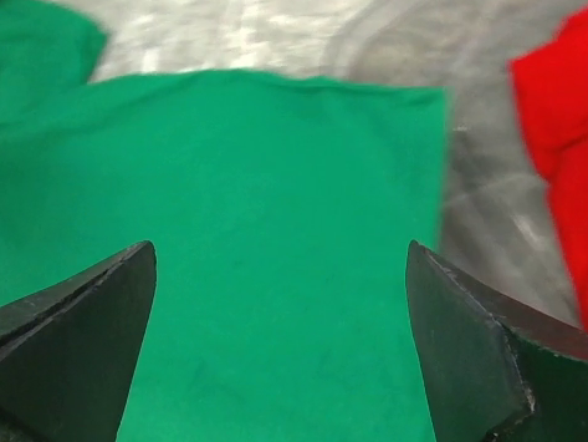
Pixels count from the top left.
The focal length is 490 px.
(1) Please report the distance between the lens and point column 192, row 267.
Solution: Approx. 42.0 cm
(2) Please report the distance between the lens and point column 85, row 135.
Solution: Approx. 46.0 cm
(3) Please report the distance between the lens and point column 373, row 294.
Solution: Approx. 37.5 cm
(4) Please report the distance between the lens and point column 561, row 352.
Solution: Approx. 6.9 cm
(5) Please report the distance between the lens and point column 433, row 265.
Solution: Approx. 12.1 cm
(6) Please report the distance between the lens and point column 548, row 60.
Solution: Approx. 32.5 cm
